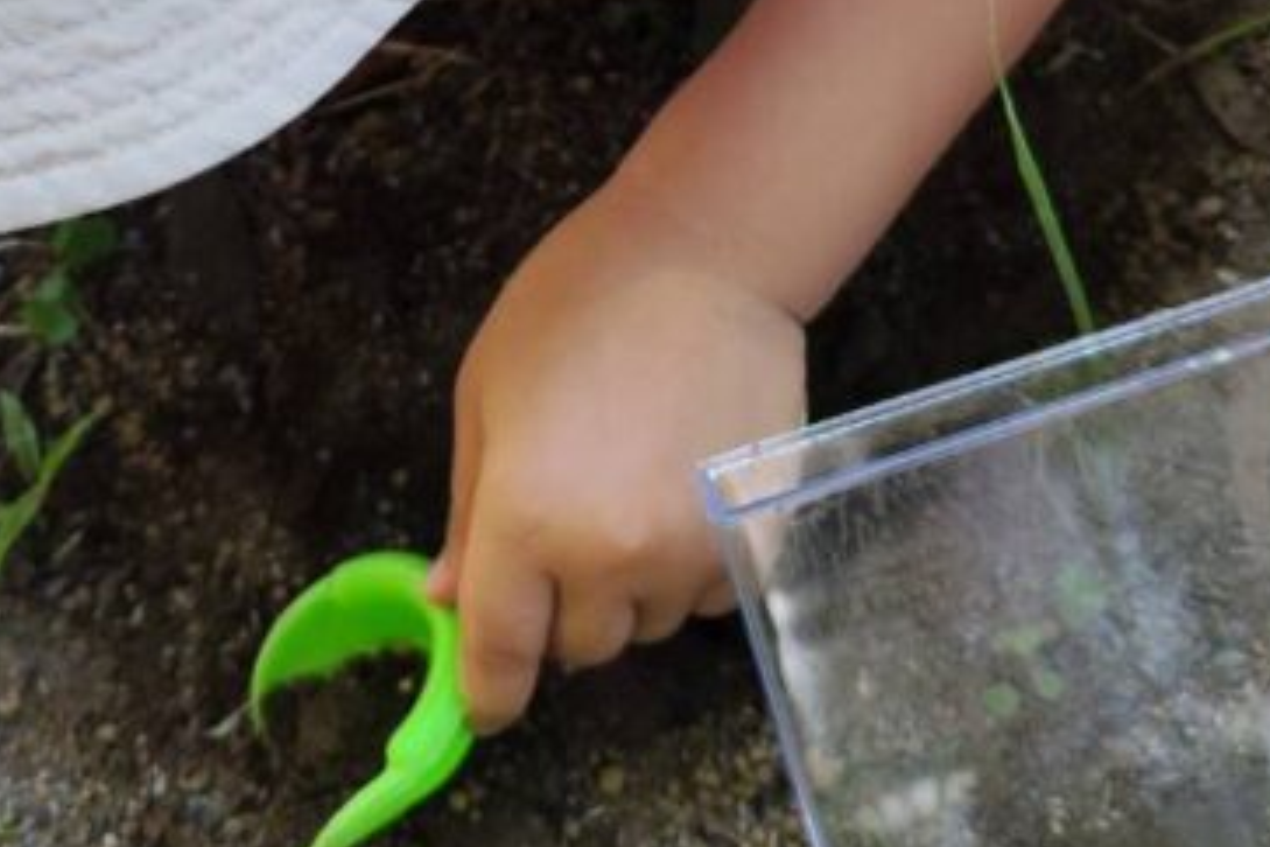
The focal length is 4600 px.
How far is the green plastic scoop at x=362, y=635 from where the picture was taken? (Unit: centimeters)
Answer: approx. 82.7 cm
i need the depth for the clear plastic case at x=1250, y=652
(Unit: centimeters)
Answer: approx. 78.2 cm
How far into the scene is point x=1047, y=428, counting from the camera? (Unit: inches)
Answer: approx. 30.4 in
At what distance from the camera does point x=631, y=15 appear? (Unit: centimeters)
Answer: approx. 92.3 cm
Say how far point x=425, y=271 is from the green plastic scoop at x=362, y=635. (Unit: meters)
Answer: approx. 0.090 m
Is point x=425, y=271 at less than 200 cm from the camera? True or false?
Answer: true
